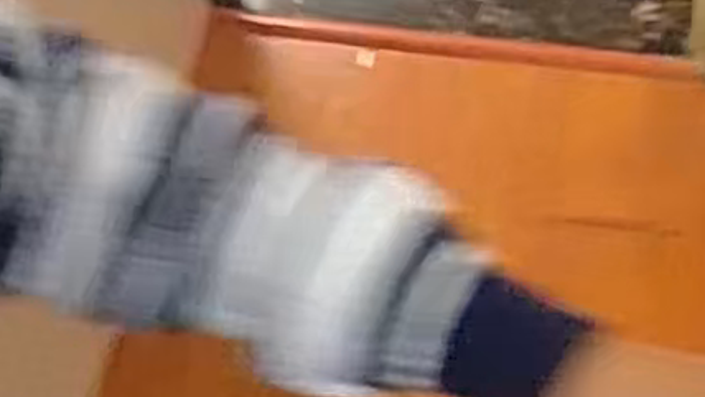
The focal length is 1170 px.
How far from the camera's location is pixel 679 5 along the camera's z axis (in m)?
1.873

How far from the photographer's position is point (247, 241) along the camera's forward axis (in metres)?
0.380

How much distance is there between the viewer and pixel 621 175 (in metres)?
1.831

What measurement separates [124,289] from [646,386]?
0.173 meters

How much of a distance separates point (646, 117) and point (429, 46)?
363 mm

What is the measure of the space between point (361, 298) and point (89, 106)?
0.355ft

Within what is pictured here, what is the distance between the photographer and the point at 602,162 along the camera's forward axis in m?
1.841

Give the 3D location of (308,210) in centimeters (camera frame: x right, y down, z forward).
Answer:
(-1.3, 0.4, 37.6)

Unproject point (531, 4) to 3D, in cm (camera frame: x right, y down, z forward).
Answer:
(29.1, -31.7, 188.6)

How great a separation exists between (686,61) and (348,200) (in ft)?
5.027

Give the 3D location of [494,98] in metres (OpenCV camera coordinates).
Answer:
(0.229, -0.161, 1.871)

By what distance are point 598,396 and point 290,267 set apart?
0.347ft

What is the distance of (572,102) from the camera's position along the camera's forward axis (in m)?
1.840

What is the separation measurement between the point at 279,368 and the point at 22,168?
10.8 cm

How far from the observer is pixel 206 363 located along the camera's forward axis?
168.2 cm

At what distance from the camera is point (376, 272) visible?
0.374m

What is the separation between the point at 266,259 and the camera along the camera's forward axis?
38.1 centimetres

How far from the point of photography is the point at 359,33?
186.7 centimetres
